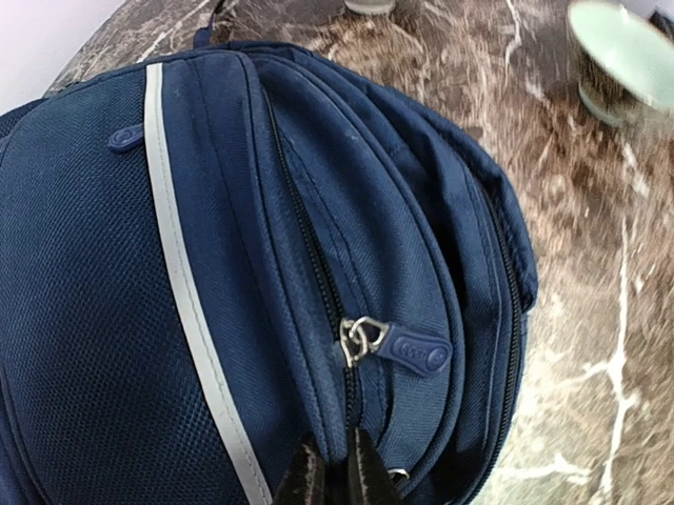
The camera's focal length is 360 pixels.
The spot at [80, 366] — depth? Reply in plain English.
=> The spot at [80, 366] appears at a camera distance of 10.1 cm.
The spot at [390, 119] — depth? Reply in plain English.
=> The spot at [390, 119] appears at a camera distance of 15.2 cm.
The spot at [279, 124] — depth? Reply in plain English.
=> The spot at [279, 124] appears at a camera distance of 14.3 cm.
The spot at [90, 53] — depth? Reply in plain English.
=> The spot at [90, 53] appears at a camera distance of 32.2 cm.
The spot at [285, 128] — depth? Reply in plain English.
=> The spot at [285, 128] appears at a camera distance of 14.2 cm.
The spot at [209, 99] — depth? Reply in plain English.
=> The spot at [209, 99] appears at a camera distance of 14.2 cm.
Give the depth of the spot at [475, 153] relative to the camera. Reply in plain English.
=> The camera's distance to the spot at [475, 153] comes out to 15.0 cm.
